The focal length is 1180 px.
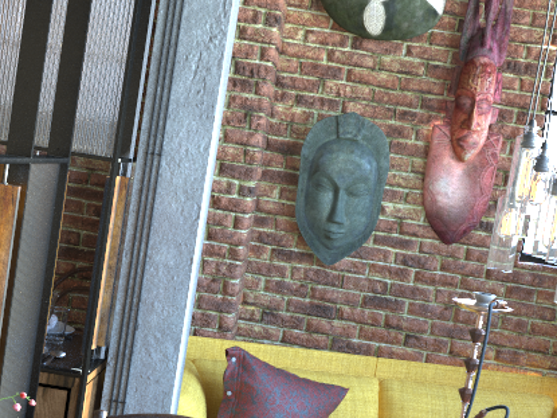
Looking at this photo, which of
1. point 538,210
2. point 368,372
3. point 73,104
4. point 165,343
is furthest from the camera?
point 368,372

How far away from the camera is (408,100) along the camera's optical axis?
4.90 meters

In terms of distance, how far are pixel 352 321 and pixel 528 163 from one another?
183cm

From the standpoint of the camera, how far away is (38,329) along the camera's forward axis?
2.63 metres

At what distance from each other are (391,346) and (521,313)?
556mm

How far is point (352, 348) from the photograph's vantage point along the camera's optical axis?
495cm

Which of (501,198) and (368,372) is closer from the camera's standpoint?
(501,198)

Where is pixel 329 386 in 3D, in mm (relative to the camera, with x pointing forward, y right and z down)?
(4387, 191, 661)

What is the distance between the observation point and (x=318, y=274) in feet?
16.2

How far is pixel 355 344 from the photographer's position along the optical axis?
495 centimetres

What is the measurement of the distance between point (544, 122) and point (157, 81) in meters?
2.12

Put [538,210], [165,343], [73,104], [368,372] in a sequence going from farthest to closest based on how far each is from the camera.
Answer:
[368,372] → [165,343] → [538,210] → [73,104]

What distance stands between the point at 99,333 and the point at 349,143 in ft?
5.66

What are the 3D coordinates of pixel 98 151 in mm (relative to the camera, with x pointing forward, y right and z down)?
(3198, -486, -155)

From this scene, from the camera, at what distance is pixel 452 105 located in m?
4.84

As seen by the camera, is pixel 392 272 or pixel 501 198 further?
pixel 392 272

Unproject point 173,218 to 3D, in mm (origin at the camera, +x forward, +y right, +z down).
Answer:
(3439, -305, 28)

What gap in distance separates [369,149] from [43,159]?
8.51 ft

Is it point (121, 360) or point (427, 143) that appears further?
point (427, 143)

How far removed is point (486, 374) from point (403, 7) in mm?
1522

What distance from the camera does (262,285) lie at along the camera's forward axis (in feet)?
16.3

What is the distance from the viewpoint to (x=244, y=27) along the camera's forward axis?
179 inches

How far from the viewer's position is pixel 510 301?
4911mm
